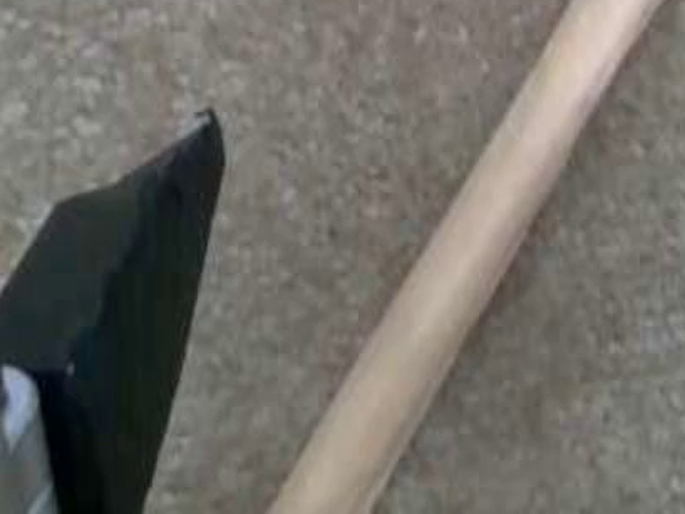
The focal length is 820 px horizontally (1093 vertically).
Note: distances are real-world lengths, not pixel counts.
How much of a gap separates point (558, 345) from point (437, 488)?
30 millimetres

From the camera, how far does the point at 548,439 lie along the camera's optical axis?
152 millimetres

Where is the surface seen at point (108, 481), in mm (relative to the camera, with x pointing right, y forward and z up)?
(-24, 88, -17)

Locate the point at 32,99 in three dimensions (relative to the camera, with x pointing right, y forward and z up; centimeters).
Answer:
(-6.5, 17.4, 2.5)

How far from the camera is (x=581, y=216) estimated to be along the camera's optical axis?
153 millimetres

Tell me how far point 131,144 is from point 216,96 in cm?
1.9

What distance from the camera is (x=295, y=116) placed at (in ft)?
0.536

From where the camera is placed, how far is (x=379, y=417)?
15.0cm

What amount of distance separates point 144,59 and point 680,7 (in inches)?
4.28

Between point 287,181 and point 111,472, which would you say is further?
point 287,181

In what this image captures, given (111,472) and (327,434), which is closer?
(111,472)

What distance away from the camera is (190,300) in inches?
4.74

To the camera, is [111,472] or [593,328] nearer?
[111,472]

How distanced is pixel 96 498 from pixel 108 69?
10.0cm

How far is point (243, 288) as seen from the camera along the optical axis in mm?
163

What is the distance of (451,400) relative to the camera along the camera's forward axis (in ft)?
0.511

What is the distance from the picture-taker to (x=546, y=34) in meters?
0.156

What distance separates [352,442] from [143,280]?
2.36 inches

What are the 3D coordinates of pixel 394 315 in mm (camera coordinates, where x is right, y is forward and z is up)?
(10, 150, -8)

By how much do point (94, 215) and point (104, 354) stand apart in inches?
0.74

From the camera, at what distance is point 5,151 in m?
0.174
